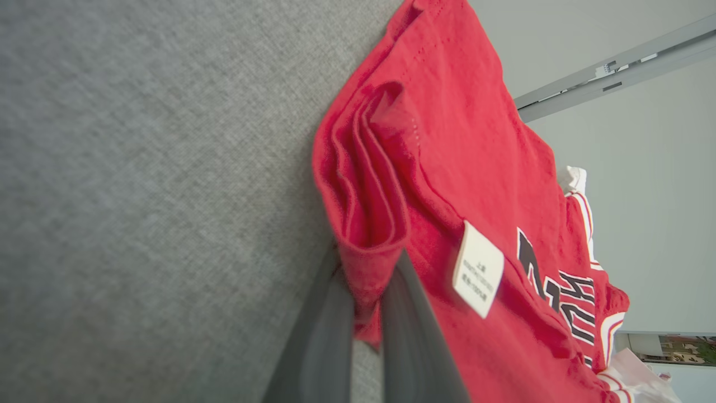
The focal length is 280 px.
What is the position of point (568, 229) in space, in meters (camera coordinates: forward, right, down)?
(0.263, 0.207, 0.038)

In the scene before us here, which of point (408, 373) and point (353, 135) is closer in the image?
point (408, 373)

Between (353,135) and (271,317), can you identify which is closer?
(271,317)

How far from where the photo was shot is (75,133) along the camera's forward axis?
0.054 m

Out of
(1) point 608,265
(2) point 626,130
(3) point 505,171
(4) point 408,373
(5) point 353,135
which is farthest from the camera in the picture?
(1) point 608,265

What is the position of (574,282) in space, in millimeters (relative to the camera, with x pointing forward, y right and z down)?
(232, 189, 80)

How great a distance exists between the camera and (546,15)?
54.0 centimetres

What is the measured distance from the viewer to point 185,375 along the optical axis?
60 millimetres

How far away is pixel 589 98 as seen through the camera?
0.600 m

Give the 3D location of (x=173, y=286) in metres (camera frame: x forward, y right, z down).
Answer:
(0.061, -0.042, 0.022)

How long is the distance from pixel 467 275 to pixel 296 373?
0.073 m

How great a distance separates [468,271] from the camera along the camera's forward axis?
0.103 m

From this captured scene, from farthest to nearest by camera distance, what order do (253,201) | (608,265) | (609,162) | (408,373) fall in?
(608,265)
(609,162)
(253,201)
(408,373)

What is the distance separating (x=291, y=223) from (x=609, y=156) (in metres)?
0.870

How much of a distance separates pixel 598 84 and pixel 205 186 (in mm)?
794

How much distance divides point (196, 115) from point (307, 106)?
3.5cm

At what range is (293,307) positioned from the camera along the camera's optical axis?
78 mm

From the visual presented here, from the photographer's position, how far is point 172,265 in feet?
0.202

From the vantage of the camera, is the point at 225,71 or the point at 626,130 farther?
the point at 626,130

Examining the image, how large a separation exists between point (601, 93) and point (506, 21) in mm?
267

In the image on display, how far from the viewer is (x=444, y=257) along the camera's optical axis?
11.1 centimetres

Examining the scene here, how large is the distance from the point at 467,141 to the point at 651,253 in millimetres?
1028

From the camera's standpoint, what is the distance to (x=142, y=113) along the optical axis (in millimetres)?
63
